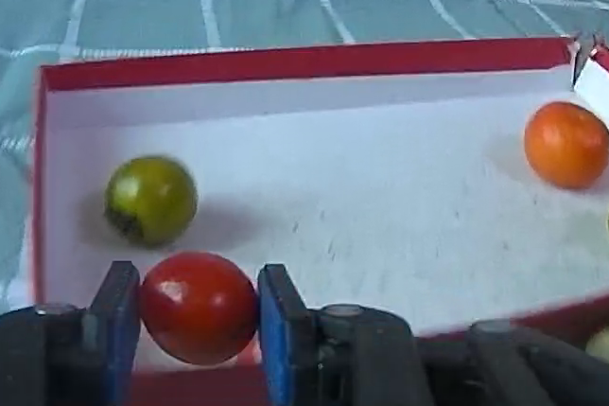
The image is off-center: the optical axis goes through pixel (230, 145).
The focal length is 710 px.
so where's the orange mandarin relative to the camera? x, y, z please, in centimetres, axes x right, y up, z forward. -> (16.7, -1.7, 29.2)
